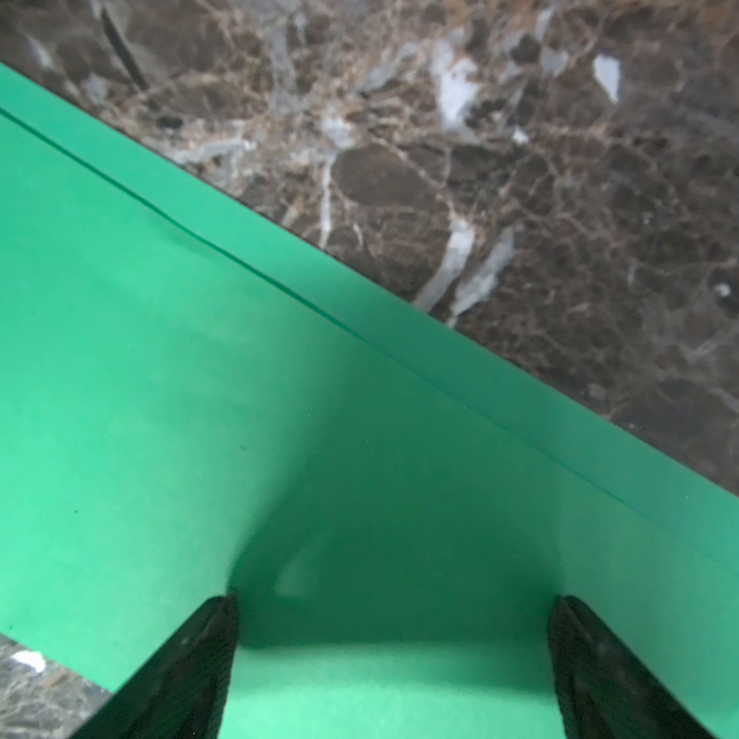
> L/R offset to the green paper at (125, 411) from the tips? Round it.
left by 0.06 metres
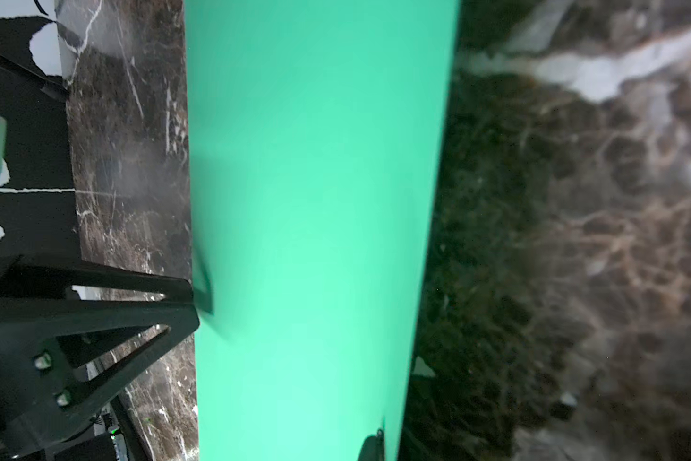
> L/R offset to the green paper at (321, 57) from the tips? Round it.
left by 0.02 metres
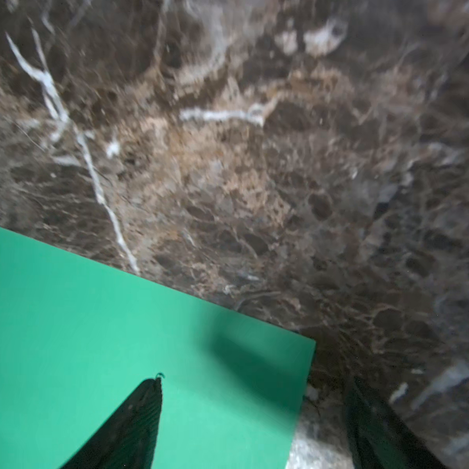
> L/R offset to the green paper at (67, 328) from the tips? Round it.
left by 0.09 metres
